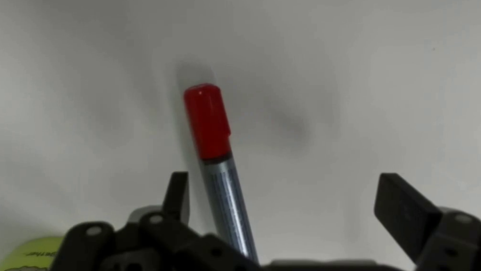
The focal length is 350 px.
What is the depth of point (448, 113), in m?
0.184
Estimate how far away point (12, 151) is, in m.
0.198
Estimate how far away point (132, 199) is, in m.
0.204
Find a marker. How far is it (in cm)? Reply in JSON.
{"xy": [210, 128], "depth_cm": 17.2}
